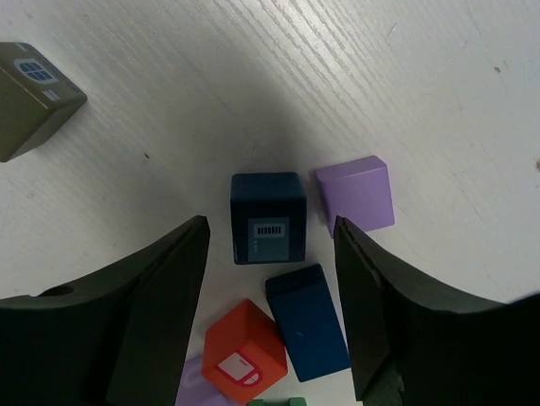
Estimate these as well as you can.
[request] Left or right: where is the blue oblong block at [308, 322] relative to the jaws?
[reply] right
[request] Distance between end-effector fingertips and the dark blue cube at [268, 217], in meters?
[reply] 0.007
[request] Follow the gripper's pointing line: does it get within 0.049 m of the dark grey block at [26, 98]? Reply YES or NO.
[reply] NO
[request] How far off is the purple block at [355, 194] from the hand's fingertips, in meters?
[reply] 0.040
